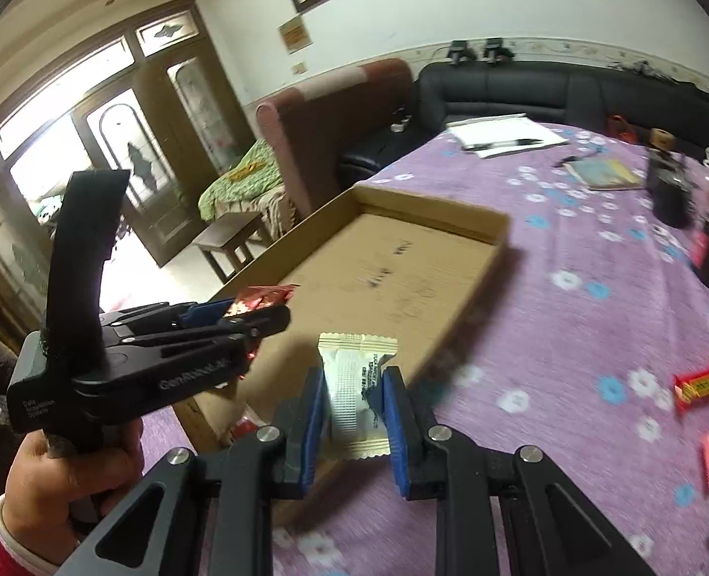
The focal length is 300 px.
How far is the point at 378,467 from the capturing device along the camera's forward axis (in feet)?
0.52

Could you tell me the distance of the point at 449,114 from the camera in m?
1.29

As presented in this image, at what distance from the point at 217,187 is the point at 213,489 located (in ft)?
8.06

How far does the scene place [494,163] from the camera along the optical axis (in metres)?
0.40

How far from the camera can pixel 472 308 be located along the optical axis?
225mm

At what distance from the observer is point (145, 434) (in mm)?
212

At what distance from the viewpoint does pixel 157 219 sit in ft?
8.17

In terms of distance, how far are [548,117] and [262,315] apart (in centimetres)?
140.9

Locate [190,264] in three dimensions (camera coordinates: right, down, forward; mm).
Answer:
(-1446, -217, 2373)

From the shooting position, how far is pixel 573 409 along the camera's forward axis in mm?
141

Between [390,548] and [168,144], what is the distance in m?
3.26

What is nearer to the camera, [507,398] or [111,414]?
[111,414]

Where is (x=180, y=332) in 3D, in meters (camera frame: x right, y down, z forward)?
(-0.085, 0.021, 0.130)

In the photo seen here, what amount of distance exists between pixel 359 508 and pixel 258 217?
132.3 centimetres

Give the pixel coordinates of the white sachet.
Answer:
(353, 388)

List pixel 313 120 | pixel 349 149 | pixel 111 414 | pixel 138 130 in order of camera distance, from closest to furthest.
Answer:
pixel 111 414
pixel 313 120
pixel 349 149
pixel 138 130

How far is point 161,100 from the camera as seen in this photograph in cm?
206.0

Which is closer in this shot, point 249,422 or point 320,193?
point 249,422
